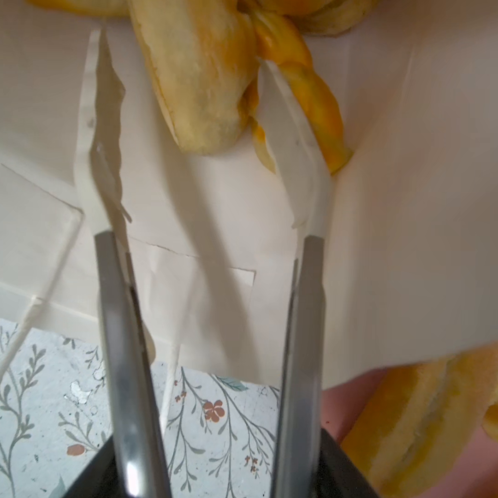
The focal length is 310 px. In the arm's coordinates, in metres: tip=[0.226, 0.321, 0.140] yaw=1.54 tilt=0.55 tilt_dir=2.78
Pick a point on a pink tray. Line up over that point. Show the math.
Pink tray: at (490, 469)
Spot straight below the gripper: (185, 360)
Gap right in the image: about 0.264 m
Gap up in the image: about -0.104 m
Image right, in the arm's axes = (cos(yaw), sin(yaw)) = (cos(1.54), sin(1.54)) = (0.031, 1.000)
Image up, in the arm's axes = (-sin(yaw), cos(yaw)) = (-1.000, 0.031)
Move = gap right * image right + gap up * image up = 0.264 * (0.031, 1.000) + (-0.104) * (-1.000, 0.031) = (0.112, 0.261) m
Target = tip + move = (0.226, 0.321) + (0.112, 0.261) = (0.338, 0.582) m
Distance to move = sqrt(0.112^2 + 0.261^2) = 0.284 m
Lined up to begin with (within 0.02 m)? 0.284 >= 0.02, so no
